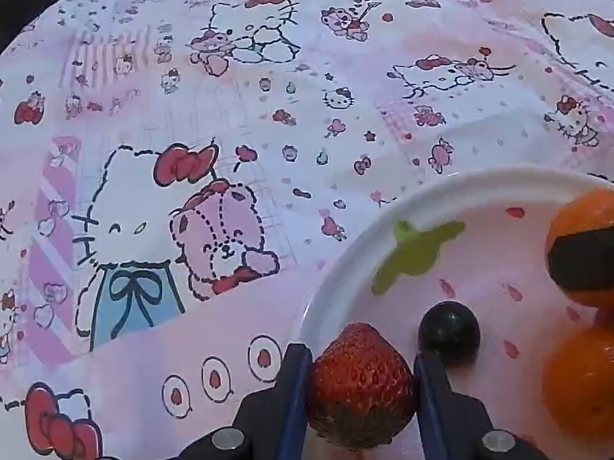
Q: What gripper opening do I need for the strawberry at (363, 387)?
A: 3.2 cm
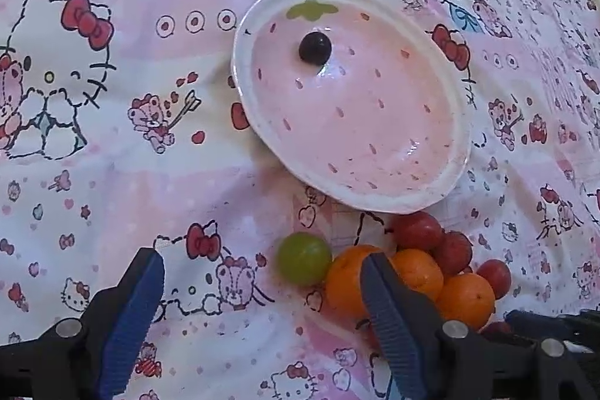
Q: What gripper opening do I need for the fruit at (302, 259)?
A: 3.2 cm
